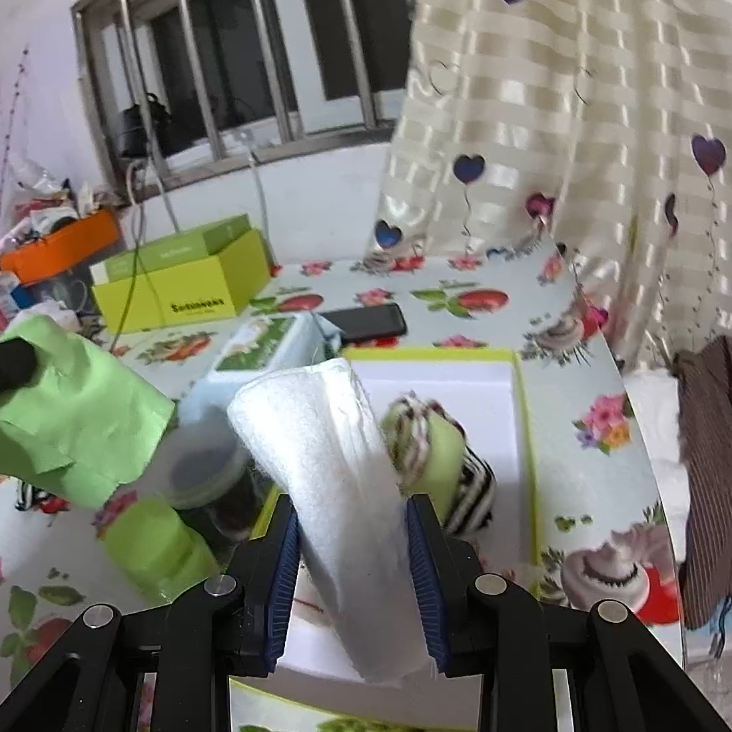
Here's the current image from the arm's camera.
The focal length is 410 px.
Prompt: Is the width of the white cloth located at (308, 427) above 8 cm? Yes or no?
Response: No.

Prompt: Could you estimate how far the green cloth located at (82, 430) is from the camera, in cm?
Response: It's roughly 13.3 cm from the lens.

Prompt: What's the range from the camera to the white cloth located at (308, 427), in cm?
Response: 12.1 cm from the camera.

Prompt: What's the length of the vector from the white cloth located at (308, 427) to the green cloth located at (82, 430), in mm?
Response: Approximately 91 mm.

